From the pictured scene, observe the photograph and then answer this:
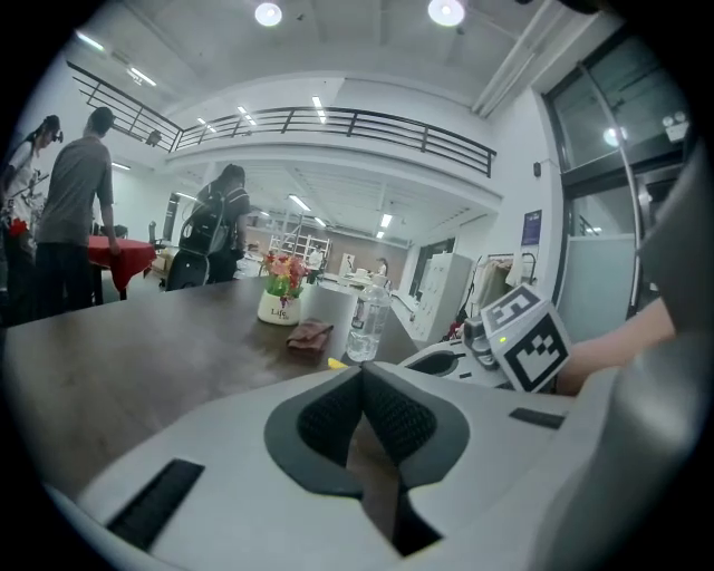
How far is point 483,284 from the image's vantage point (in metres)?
1.69

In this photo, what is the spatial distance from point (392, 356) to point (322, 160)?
9.064ft

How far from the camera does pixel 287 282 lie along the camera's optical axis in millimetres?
401

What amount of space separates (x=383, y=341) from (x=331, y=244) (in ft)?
17.25

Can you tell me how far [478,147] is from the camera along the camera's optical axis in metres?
2.18

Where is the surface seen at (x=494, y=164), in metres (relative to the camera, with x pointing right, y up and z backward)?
(2.457, 2.149, -2.150)

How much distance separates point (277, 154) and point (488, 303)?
3.68 metres

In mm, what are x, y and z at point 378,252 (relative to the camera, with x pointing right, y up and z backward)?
(679, 1024, -5459)

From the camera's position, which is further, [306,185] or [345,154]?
[306,185]

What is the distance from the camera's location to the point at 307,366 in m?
0.30

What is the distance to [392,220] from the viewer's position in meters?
4.17

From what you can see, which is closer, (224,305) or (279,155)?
(224,305)

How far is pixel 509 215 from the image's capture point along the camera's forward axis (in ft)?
6.21

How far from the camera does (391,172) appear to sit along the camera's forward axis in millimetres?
2149

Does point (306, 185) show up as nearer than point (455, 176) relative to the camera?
No

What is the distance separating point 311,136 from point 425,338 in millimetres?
3960

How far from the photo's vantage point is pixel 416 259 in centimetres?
524.8
